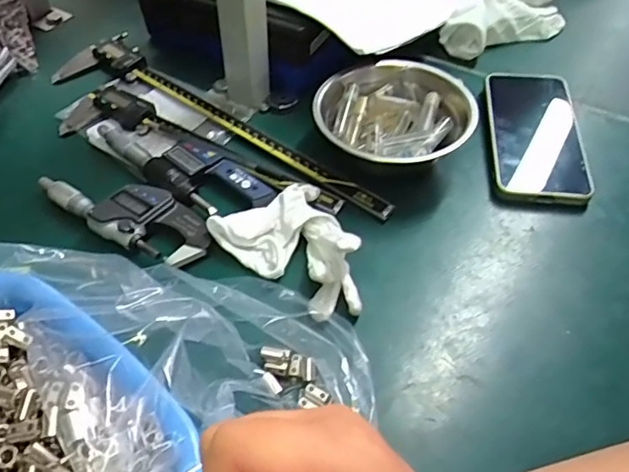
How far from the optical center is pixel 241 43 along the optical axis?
0.463 m

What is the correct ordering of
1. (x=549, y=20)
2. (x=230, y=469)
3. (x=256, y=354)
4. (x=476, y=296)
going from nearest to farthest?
(x=230, y=469)
(x=256, y=354)
(x=476, y=296)
(x=549, y=20)

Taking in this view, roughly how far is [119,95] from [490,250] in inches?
14.41

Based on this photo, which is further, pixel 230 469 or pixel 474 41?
pixel 474 41

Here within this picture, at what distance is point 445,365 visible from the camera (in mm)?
350

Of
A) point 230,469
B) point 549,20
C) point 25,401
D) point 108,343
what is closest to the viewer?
point 230,469

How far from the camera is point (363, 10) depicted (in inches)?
21.64

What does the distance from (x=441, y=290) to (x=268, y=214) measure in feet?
0.453

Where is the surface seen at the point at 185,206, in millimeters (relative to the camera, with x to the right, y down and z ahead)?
(-103, -23, 423)

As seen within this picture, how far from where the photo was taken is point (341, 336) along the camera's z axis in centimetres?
32.1

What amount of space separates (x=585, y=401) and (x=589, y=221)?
0.154 meters

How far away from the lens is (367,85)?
0.469 meters

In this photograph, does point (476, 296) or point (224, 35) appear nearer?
point (476, 296)

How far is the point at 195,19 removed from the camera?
0.564m

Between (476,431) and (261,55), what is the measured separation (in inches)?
13.78

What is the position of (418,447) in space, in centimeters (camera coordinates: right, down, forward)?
(6.1, 12.5, 32.1)

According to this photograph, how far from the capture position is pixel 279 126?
0.518m

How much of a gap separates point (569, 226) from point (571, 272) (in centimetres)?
4.0

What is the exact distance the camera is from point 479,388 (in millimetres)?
339

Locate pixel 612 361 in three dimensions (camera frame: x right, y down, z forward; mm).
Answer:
(192, 81, 360)

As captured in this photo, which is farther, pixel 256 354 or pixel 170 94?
pixel 170 94

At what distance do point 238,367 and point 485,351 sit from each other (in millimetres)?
161

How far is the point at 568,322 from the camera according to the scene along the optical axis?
1.236 feet
